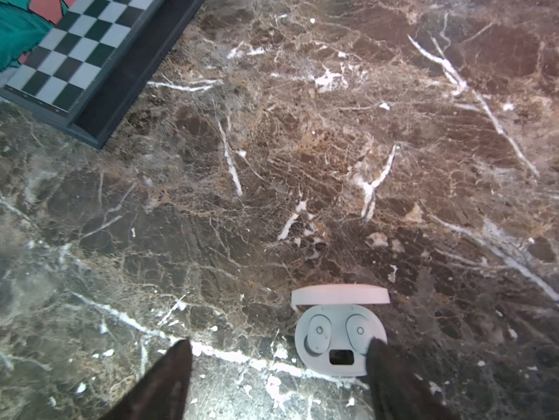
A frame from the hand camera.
### Robot, is the white charging case @ <318, 361> under 2in from your finger tips? (Y/N)
N

